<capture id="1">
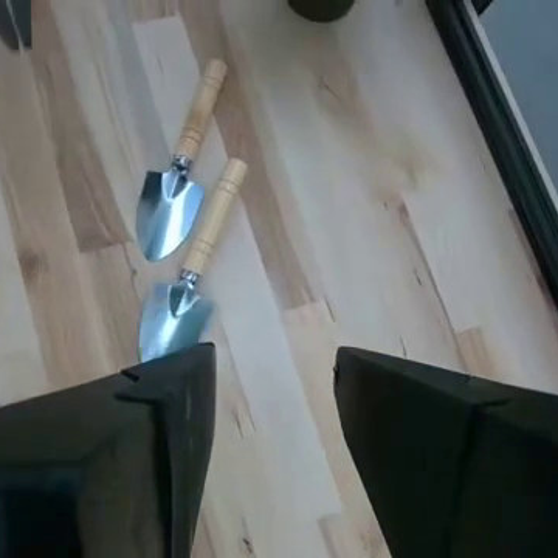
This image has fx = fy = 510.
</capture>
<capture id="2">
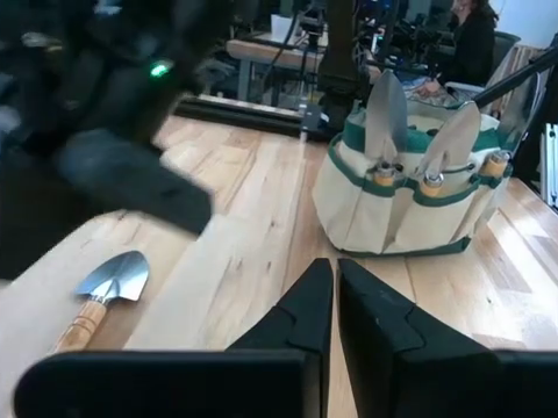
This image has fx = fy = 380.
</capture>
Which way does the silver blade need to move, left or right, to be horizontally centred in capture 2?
right
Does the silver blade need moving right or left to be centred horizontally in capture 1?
right
